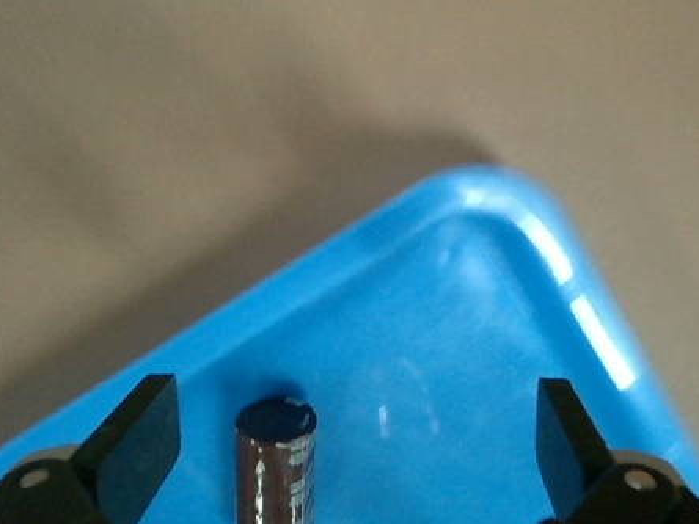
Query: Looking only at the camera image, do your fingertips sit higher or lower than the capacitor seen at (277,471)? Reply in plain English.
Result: The fingertips are higher in the camera image.
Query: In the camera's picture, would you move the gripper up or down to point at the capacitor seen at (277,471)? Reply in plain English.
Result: In the wrist camera frame, the gripper points at the capacitor seen at (277,471) by going down.
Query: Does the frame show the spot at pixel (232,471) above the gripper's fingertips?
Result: No.
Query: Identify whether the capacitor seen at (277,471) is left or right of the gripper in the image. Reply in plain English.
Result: The capacitor seen at (277,471) lies to the gripper's left.
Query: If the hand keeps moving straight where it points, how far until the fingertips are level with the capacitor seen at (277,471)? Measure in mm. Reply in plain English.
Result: Ignoring sideways offset, the capacitor seen at (277,471) is ahead of the fingertips along the tool axis by 43 mm.
